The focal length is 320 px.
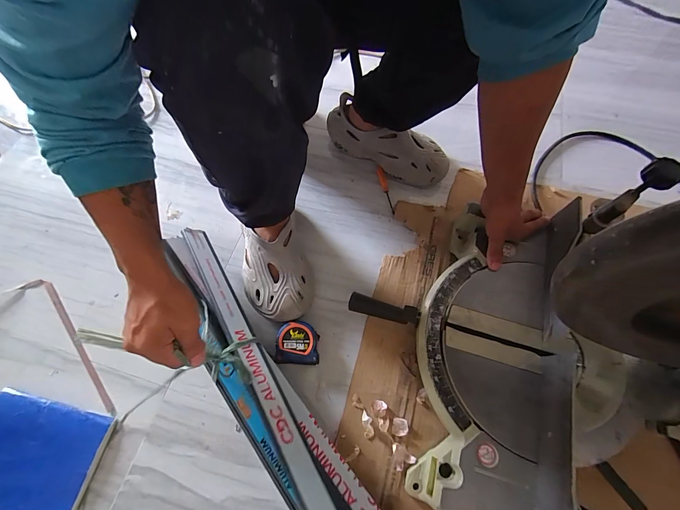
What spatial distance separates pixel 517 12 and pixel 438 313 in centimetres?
36.4

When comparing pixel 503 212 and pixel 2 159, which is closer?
pixel 503 212

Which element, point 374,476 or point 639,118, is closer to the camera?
point 374,476

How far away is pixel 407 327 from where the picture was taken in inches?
21.34

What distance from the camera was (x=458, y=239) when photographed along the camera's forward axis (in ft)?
1.956

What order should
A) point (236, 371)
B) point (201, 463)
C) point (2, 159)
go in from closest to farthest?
1. point (236, 371)
2. point (201, 463)
3. point (2, 159)

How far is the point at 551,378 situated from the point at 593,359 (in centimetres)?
7.6

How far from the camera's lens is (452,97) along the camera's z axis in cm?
51.8

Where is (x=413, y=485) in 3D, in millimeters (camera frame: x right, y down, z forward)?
(104, 323, 450)

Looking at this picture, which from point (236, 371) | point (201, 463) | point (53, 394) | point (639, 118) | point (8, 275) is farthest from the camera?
point (639, 118)

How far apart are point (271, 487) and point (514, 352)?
394mm

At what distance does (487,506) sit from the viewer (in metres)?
0.391

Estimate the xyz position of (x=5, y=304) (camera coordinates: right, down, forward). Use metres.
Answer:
(-0.602, 0.090, 0.564)

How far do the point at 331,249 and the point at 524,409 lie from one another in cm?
38.6

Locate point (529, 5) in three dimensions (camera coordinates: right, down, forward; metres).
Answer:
(0.161, -0.211, 0.267)

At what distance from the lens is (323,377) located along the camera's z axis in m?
0.512

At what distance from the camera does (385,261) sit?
1.966 feet

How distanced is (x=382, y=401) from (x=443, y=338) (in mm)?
140

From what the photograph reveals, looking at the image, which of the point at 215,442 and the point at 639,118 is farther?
the point at 639,118

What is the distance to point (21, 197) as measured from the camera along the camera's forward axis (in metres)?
0.674

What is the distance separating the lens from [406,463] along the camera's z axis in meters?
0.465

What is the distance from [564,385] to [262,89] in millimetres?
470

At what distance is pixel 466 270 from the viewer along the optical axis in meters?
0.513
